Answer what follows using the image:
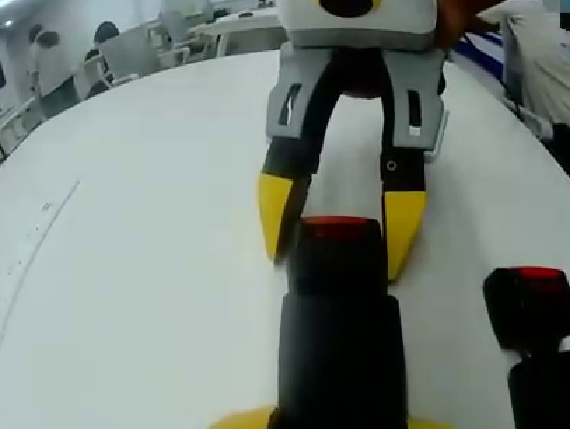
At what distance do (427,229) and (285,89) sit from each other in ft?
0.421

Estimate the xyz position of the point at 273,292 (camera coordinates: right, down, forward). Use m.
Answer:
(-0.007, 0.042, 0.158)

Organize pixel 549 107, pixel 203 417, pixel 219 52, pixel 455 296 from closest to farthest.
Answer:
pixel 203 417, pixel 455 296, pixel 549 107, pixel 219 52

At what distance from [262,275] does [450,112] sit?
317 mm

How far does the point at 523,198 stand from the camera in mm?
201

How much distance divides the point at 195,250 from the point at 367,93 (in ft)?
0.519

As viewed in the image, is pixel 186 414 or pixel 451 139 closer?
pixel 186 414

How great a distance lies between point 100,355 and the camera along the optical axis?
138mm

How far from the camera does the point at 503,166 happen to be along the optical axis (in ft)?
0.775

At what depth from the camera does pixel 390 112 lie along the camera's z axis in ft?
0.499

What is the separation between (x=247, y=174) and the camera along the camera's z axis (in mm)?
239

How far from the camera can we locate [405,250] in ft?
0.468

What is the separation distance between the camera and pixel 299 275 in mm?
124

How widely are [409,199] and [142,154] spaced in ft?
0.911

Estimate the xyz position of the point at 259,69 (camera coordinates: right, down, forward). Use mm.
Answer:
(-53, -258, 481)

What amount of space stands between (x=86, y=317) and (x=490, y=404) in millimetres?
245

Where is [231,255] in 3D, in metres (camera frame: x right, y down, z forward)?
(-0.033, 0.024, 0.179)

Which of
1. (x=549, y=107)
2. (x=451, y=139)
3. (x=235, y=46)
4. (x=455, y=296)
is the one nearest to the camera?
(x=455, y=296)

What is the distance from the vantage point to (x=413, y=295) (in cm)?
14.6

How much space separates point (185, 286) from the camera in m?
0.167

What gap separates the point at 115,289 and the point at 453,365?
208mm

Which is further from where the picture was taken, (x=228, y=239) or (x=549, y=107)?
(x=549, y=107)

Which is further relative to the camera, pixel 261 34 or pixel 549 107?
pixel 261 34
